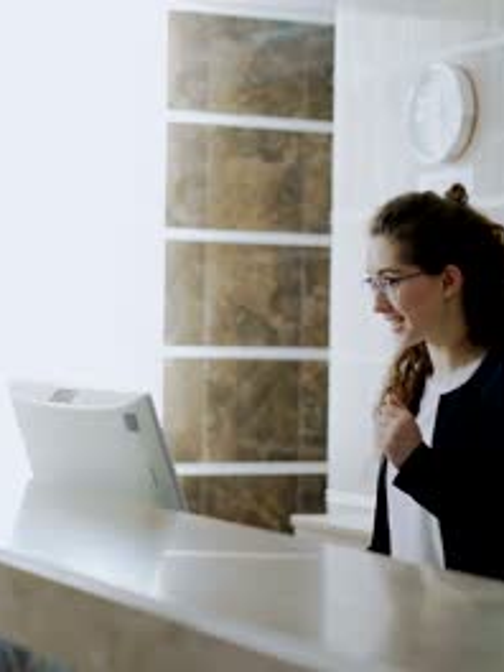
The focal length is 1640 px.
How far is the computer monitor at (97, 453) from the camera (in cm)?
301.6
